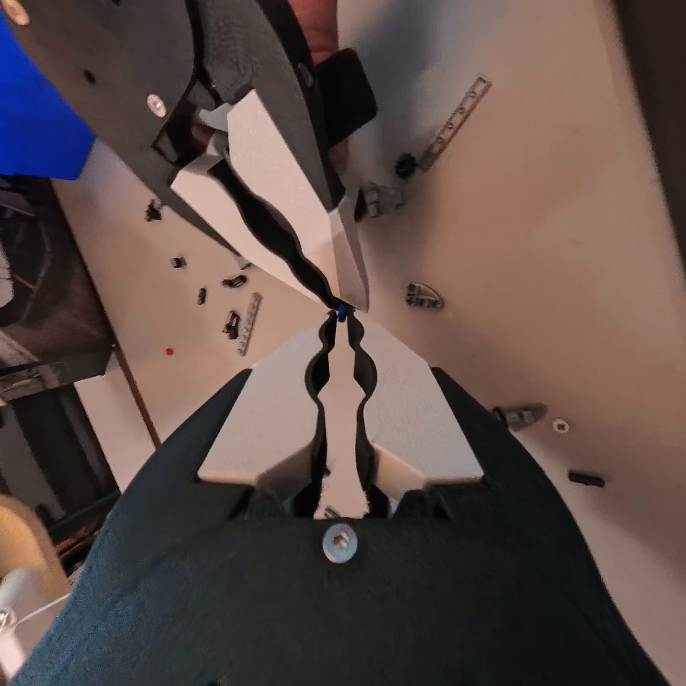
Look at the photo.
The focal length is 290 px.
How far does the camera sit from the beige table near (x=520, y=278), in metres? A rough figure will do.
0.17 metres
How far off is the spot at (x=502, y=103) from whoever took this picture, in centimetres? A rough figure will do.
15 centimetres
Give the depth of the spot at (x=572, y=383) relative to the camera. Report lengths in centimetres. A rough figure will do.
17 centimetres
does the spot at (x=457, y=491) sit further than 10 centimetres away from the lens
no
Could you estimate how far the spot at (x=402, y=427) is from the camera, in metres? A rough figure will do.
0.07 metres
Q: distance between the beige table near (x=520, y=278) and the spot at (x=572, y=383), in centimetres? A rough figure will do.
7 centimetres
